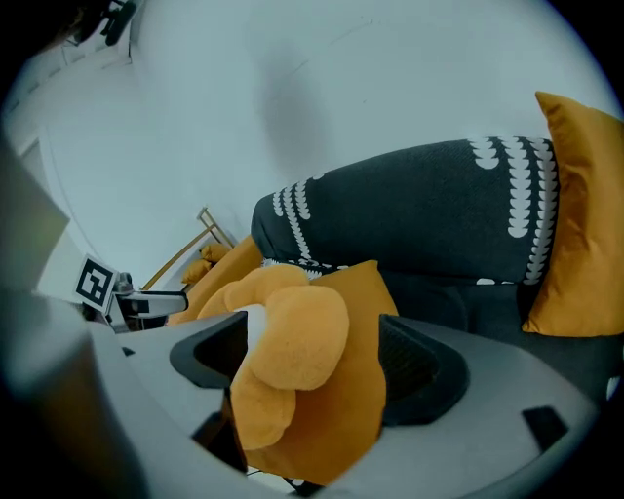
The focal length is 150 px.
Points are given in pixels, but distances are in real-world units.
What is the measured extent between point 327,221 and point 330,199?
64 millimetres

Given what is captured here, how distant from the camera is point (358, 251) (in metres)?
0.389

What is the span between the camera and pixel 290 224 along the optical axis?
509 millimetres

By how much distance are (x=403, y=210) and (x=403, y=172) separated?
0.071m

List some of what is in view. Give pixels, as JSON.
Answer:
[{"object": "cushion", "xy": [346, 390]}]

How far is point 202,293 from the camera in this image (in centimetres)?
45.5

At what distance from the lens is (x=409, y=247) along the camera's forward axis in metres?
0.288

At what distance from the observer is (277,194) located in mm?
508

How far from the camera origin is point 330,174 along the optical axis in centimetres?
35.4

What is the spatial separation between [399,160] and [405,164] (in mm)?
15

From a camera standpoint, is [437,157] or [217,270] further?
[217,270]

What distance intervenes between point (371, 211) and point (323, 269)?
0.268 meters

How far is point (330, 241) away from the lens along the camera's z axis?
432 mm

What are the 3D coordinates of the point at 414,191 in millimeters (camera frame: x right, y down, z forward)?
(184, -104, 228)

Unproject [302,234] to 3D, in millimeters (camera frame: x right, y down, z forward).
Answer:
(-40, -45, 490)

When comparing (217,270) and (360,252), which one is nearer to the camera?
(360,252)

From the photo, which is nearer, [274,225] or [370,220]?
[370,220]

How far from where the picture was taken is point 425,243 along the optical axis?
0.259 meters
